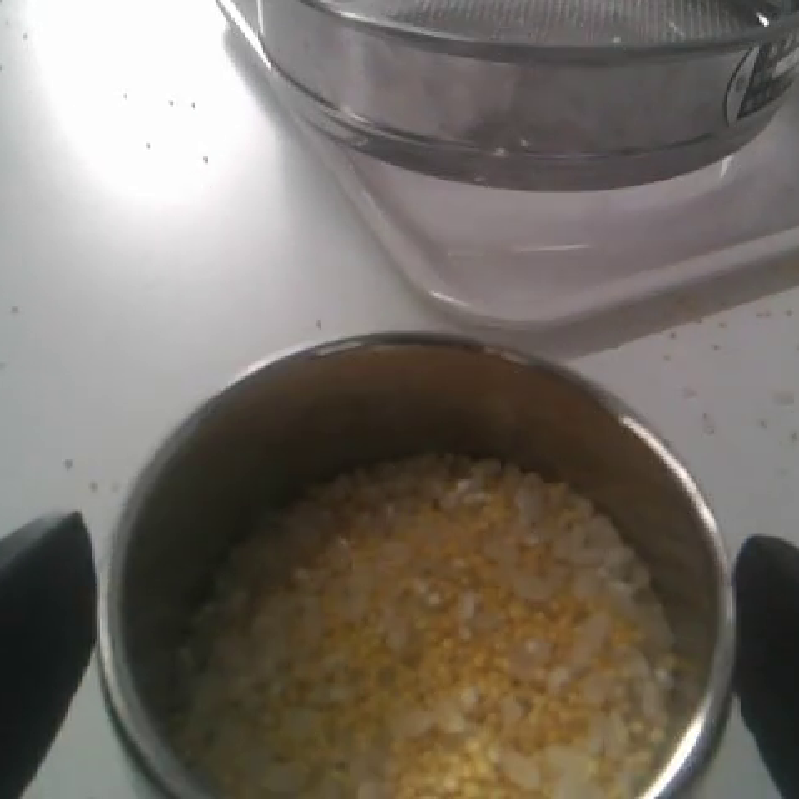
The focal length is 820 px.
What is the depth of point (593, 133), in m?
0.243
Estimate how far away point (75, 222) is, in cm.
26.3
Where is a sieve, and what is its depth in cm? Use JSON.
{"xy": [496, 92], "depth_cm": 23.4}
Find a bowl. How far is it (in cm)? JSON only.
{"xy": [318, 411], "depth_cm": 11.7}
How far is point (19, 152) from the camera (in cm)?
29.0
